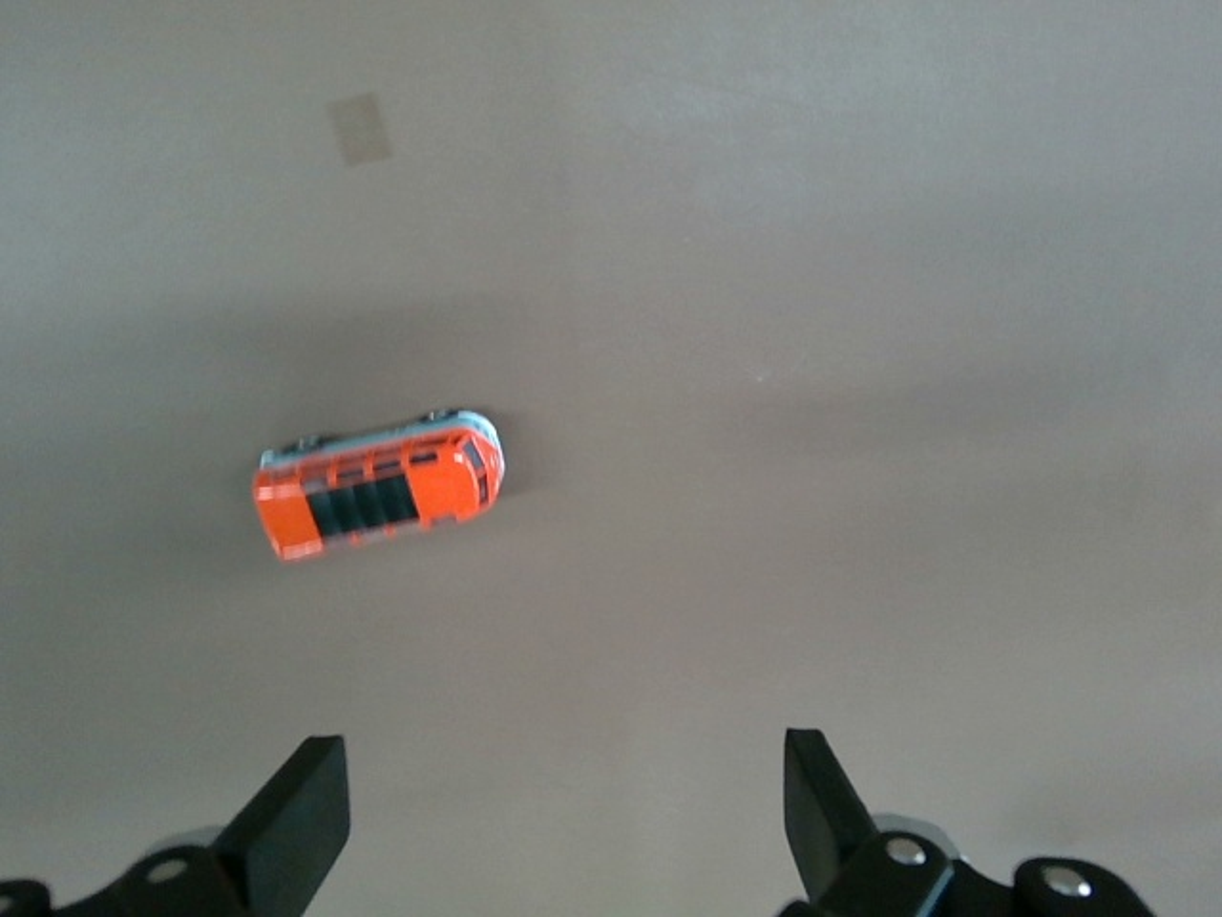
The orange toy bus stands 5 cm high.
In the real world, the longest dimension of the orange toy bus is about 12 cm.
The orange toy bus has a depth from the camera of 37 cm.
